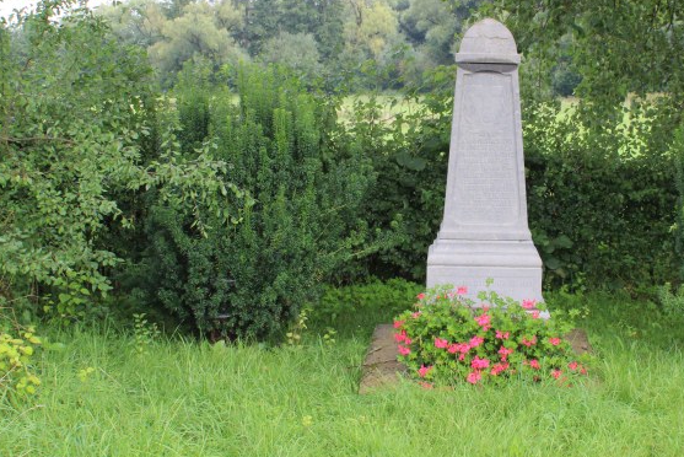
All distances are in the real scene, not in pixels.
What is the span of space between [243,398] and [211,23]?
1481 inches

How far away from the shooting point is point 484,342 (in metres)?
4.85

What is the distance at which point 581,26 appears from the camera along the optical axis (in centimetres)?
825

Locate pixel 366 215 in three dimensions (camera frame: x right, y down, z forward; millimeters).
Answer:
(206, -106, 7396)

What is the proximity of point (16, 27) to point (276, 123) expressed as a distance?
1570 millimetres

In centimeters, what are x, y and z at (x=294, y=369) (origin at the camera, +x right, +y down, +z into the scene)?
(-27, 80, 518)

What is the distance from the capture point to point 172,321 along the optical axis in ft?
20.2

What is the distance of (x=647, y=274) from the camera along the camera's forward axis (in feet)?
24.2

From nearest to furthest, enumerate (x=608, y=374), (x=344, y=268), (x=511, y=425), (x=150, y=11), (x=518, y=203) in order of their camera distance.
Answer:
(x=511, y=425)
(x=608, y=374)
(x=518, y=203)
(x=344, y=268)
(x=150, y=11)

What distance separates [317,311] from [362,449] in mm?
3201

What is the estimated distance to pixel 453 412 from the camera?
13.7ft

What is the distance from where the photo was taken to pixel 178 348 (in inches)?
214

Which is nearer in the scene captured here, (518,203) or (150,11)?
(518,203)

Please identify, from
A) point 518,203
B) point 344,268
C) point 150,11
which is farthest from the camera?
point 150,11

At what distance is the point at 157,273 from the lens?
578cm

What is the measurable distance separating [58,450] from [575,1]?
557 centimetres

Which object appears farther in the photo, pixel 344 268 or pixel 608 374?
pixel 344 268

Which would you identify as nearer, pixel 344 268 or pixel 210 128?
pixel 210 128

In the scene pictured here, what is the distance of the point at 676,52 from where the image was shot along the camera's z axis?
24.6 feet

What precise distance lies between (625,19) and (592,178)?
155cm

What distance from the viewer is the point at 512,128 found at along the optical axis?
5.55 metres

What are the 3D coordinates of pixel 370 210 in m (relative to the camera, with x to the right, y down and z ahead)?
(0.24, -0.15, 7.41)

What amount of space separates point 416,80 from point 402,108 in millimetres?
323
